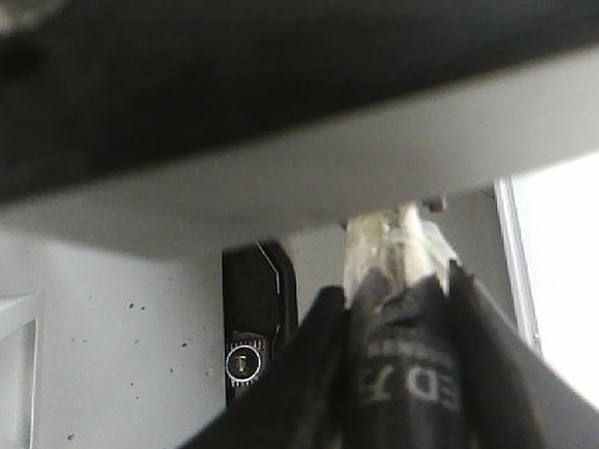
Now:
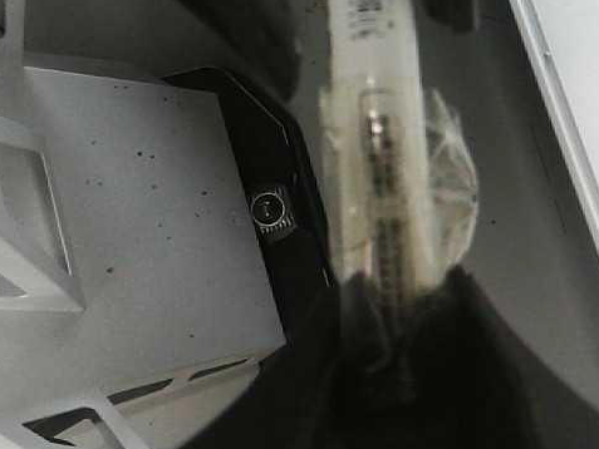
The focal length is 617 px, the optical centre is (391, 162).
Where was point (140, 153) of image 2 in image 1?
[131, 305]
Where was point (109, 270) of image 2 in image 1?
[70, 437]
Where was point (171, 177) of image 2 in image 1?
[155, 330]
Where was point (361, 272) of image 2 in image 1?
moved
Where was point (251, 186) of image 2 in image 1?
[232, 334]
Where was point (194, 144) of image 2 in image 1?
[186, 293]
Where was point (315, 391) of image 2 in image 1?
on the gripper
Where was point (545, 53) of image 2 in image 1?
[536, 341]
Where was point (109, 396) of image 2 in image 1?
out of view
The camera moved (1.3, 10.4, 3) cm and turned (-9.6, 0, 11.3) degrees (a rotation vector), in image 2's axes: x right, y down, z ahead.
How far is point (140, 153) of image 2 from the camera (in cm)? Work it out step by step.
In image 1: (131, 305)
Lens distortion: small
With the camera's turn undone = (131, 305) rotated by (9.6, 0, -11.3) degrees = (161, 246)
Parallax in y = 246 - 153 = 93 px
Pixels from centre = 246 - 162 = 84 px
Depth = (focal length * move down - pixels from centre * move ahead) / parallax = (617 * 10.4 - 84 * 3) / 93 = (6416.8 - 252) / 93 = 6164.8 / 93 = 66.3 cm
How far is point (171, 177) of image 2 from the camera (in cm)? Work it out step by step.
In image 1: (155, 330)
Lens distortion: small
With the camera's turn undone = (155, 330) rotated by (9.6, 0, -11.3) degrees = (190, 264)
Parallax in y = 264 - 177 = 87 px
Pixels from centre = 264 - 162 = 102 px
Depth = (focal length * move down - pixels from centre * move ahead) / parallax = (617 * 10.4 - 102 * 3) / 87 = (6416.8 - 306) / 87 = 6110.8 / 87 = 70.2 cm
